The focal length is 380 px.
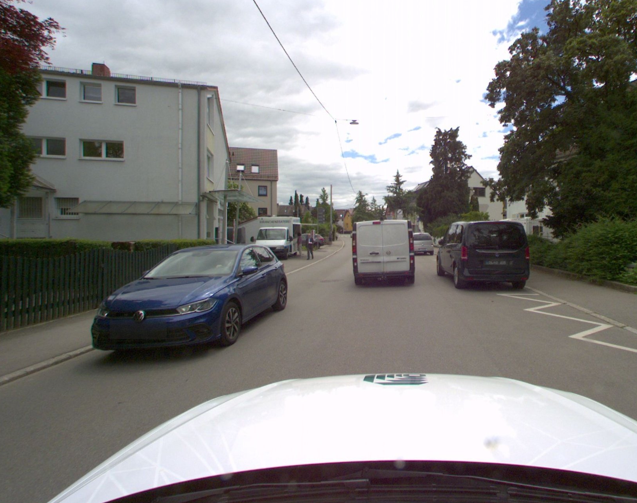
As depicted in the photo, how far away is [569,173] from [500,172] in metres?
3.69

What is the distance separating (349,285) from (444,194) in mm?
33337

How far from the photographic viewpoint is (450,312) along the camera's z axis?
22.4 feet

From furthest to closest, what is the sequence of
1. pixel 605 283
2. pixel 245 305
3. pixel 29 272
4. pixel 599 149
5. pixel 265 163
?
pixel 265 163 → pixel 599 149 → pixel 605 283 → pixel 29 272 → pixel 245 305

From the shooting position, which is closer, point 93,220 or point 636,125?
point 636,125

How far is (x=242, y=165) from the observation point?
168ft

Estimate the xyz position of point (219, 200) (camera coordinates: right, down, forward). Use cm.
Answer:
(-551, -301, 2386)

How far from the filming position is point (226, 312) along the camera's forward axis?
6.01 m

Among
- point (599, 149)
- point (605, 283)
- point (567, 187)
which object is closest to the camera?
point (605, 283)

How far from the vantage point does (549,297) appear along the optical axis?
26.3 ft

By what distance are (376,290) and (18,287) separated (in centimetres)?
708

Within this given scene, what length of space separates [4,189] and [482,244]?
9.39 meters

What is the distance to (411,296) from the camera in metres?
9.06

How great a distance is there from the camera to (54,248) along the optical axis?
1234 centimetres

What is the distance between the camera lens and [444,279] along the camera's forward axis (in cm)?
1190

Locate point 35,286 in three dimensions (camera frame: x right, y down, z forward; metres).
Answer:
(-4.94, 0.59, 8.04)

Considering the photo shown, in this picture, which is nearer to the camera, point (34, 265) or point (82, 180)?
point (34, 265)

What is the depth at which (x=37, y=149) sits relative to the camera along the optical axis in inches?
305

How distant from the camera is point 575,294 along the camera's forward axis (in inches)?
318

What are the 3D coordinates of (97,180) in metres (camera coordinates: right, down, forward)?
(-9.90, -3.34, 19.87)

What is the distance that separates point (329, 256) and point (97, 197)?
14.8m

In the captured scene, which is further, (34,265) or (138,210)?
(138,210)

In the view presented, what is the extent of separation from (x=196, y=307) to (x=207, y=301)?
179mm
